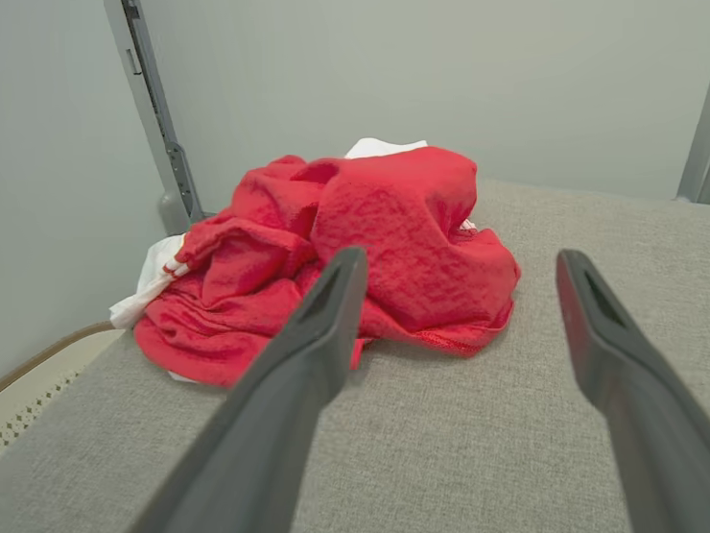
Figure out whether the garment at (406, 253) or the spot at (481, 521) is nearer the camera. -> The spot at (481, 521).
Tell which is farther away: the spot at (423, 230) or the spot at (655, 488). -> The spot at (423, 230).
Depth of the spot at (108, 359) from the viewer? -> About 0.351 meters.
